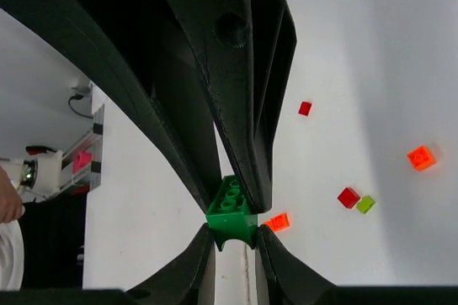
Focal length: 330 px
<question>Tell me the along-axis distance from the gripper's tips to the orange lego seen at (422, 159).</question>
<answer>0.122 m from the fingertips.</answer>
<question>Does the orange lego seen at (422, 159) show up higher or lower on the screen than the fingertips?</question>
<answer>In the picture, the orange lego seen at (422, 159) appears higher than the fingertips.</answer>
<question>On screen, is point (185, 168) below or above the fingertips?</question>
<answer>Point (185, 168) appears above the fingertips in the image.</answer>
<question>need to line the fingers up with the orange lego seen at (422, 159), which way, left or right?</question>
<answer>Confirmed: right.</answer>
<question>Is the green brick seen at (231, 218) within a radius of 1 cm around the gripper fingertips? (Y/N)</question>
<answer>N</answer>
